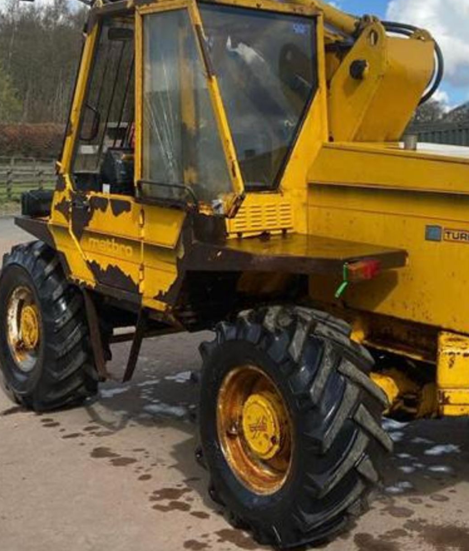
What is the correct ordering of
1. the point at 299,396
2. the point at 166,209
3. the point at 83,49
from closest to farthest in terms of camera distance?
1. the point at 299,396
2. the point at 166,209
3. the point at 83,49

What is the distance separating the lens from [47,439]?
19.7 ft

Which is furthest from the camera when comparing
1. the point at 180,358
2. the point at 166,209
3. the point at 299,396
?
the point at 180,358

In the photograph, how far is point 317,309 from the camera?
4809 millimetres

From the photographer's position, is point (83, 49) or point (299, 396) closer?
point (299, 396)

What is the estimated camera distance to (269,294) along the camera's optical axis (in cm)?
511

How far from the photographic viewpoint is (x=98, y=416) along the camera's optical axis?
21.5 feet

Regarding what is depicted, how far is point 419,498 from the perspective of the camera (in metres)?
4.93

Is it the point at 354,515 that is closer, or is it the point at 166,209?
the point at 354,515

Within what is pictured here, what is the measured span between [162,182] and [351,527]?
2152 millimetres

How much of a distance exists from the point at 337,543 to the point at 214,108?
2.34 m

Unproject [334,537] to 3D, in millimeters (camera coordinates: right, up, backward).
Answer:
(493, -1284, -4229)

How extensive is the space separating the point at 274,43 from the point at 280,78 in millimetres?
205

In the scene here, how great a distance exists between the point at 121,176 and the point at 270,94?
1.13 meters

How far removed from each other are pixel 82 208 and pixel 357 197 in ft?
6.67

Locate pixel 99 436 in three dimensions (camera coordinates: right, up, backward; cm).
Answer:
(-94, -113, -607)

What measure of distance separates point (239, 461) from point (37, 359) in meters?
2.48

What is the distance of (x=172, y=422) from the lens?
251 inches

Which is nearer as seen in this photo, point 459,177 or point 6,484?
point 459,177

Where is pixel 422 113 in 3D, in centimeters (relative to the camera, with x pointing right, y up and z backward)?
(430, 370, -1914)

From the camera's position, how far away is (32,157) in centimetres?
5069

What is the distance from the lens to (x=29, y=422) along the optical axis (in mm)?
6372

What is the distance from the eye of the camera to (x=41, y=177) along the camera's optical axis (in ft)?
117
